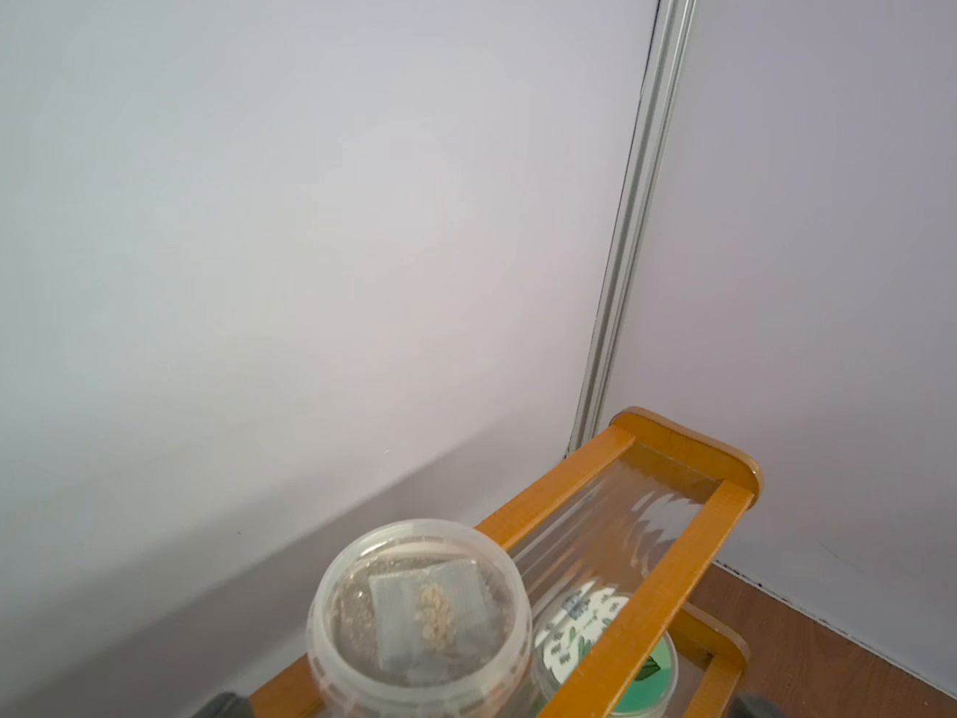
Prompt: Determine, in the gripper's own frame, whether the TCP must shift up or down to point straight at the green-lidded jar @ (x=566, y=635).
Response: Go down.

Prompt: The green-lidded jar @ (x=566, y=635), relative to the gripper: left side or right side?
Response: Looks like right.

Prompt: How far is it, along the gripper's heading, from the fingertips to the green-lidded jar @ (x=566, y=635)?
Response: 0.112 metres.

